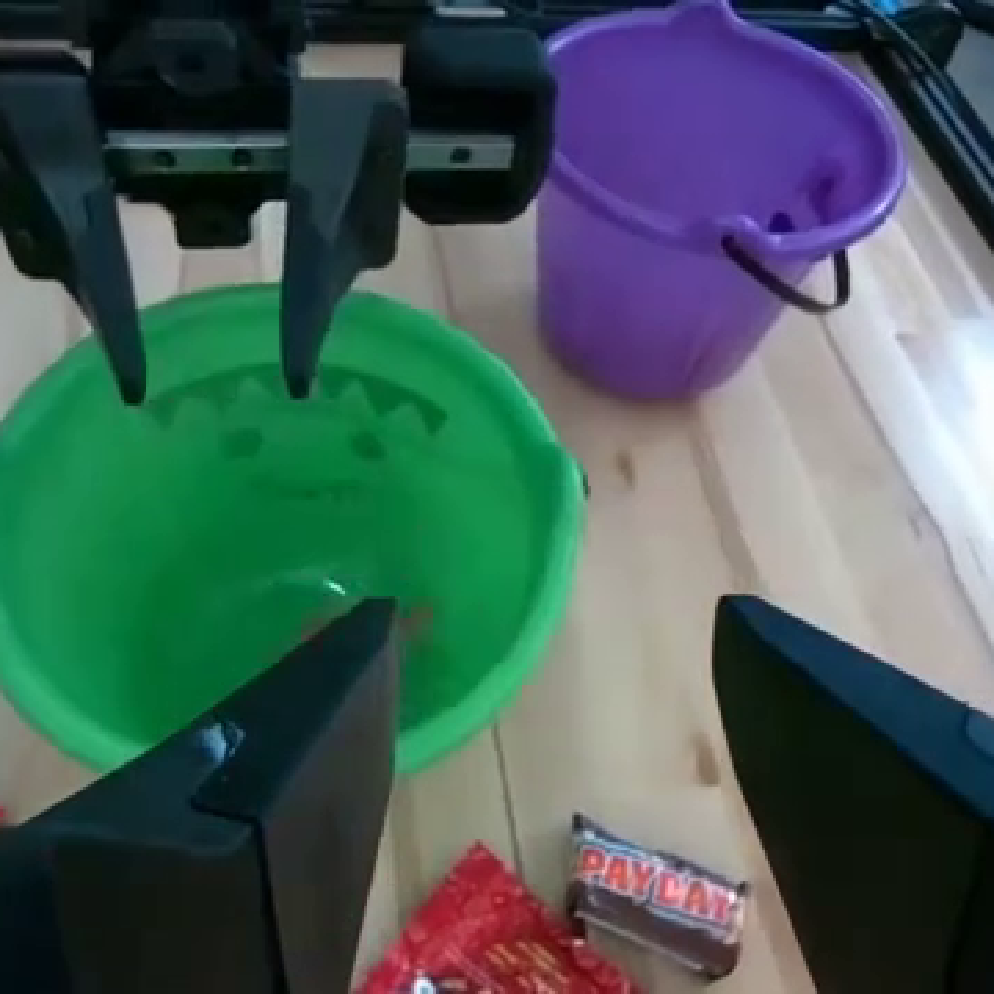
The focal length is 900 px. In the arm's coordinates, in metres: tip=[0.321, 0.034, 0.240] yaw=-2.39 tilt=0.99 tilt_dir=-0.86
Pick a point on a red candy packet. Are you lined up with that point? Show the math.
Red candy packet: at (484, 942)
Spot straight below the gripper: (485, 963)
Error right in the image ≈ -0.001 m
Error up in the image ≈ 0.006 m
Image right, in the arm's axes = (cos(yaw), sin(yaw)) = (cos(-2.39), sin(-2.39)) = (-0.731, -0.683)
Image up, in the arm's axes = (-sin(yaw), cos(yaw)) = (0.683, -0.731)
Move = error right × image right + error up × image up = -0.001 × (-0.731, -0.683) + 0.006 × (0.683, -0.731) = (0.005, -0.004) m
New position = tip + move = (0.321, 0.034) + (0.005, -0.004) = (0.326, 0.030) m
Distance to move = √(0.005² + (-0.004)²) = 0.006 m
Lined up (within 0.02 m)? 0.006 < 0.02, so yes
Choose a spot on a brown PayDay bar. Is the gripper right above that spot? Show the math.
Brown PayDay bar: at (644, 893)
Spot straight below the gripper: (485, 963)
Error right in the image ≈ 0.054 m
Error up in the image ≈ 0.021 m
Image right, in the arm's axes = (cos(yaw), sin(yaw)) = (cos(-2.39), sin(-2.39)) = (-0.731, -0.683)
Image up, in the arm's axes = (-sin(yaw), cos(yaw)) = (0.683, -0.731)
Move = error right × image right + error up × image up = 0.054 × (-0.731, -0.683) + 0.021 × (0.683, -0.731) = (-0.025, -0.052) m
New position = tip + move = (0.321, 0.034) + (-0.025, -0.052) = (0.296, -0.018) m
Distance to move = √((-0.025)² + (-0.052)²) = 0.058 m
Lined up (within 0.02 m)? 0.058 ≥ 0.02, so no
